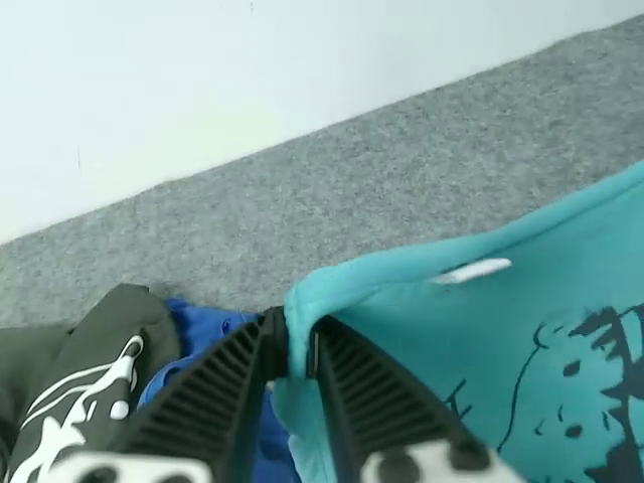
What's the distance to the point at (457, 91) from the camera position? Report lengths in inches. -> 17.0 inches
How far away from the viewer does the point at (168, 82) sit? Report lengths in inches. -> 15.2 inches
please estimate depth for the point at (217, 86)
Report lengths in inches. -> 15.7 inches
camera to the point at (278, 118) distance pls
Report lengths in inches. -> 17.0 inches
